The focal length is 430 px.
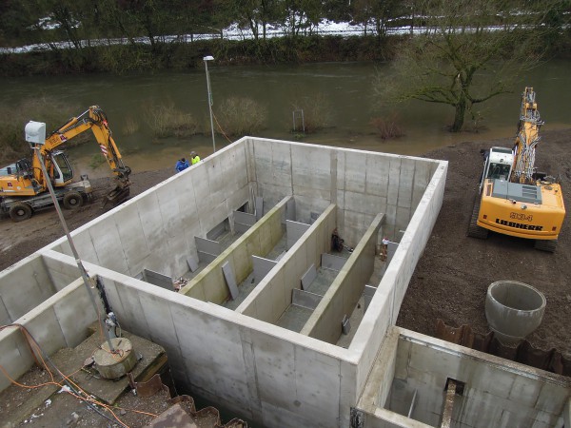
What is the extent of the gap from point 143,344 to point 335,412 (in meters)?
3.14

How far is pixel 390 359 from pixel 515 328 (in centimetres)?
240

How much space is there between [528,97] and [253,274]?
1020 cm

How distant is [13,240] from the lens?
13.4 m

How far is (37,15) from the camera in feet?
114

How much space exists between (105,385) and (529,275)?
849 centimetres

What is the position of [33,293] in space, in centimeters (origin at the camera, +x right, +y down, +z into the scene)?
(-480, 151, 812)

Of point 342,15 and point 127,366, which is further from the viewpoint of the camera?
point 342,15

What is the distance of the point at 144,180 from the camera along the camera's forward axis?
17.0 m

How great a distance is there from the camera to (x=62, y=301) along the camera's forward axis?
22.5 ft

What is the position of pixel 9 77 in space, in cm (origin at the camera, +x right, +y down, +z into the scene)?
(-2366, -1169, 3647)

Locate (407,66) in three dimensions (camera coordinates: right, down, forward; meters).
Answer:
(5.58, -6.75, 19.44)

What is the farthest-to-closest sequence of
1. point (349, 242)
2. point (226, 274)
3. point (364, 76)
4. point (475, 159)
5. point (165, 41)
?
point (165, 41), point (364, 76), point (475, 159), point (349, 242), point (226, 274)

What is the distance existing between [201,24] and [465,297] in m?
37.0

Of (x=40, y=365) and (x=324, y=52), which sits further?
(x=324, y=52)

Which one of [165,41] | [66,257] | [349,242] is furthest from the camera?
[165,41]

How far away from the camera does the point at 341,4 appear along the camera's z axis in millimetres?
38781

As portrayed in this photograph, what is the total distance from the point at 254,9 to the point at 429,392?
112 ft

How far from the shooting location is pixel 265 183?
14258 millimetres

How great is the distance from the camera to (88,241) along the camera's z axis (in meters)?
9.19

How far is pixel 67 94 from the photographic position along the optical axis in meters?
30.8

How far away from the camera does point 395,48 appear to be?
33344mm

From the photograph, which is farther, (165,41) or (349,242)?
(165,41)
